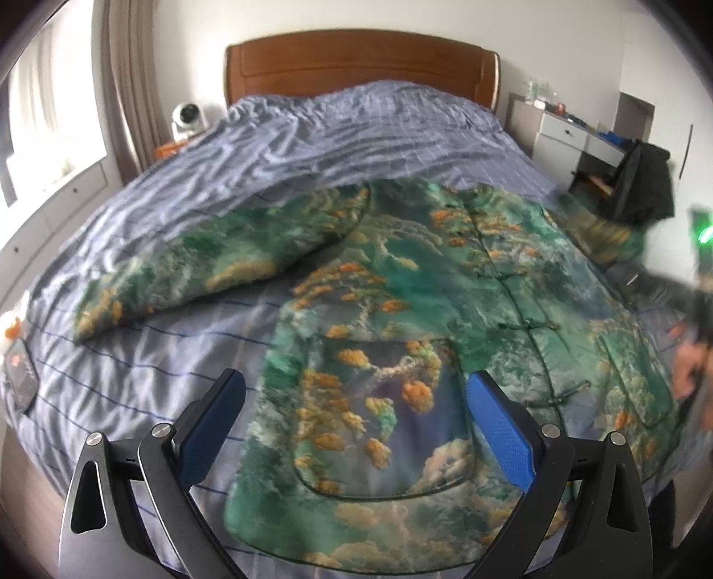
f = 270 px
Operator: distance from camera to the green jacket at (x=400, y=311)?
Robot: The green jacket at (x=400, y=311) sits about 28.4 centimetres away.
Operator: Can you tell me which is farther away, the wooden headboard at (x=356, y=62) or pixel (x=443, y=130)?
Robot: The wooden headboard at (x=356, y=62) is the farther one.
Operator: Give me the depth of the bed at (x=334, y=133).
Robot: The depth is 94.4 centimetres.
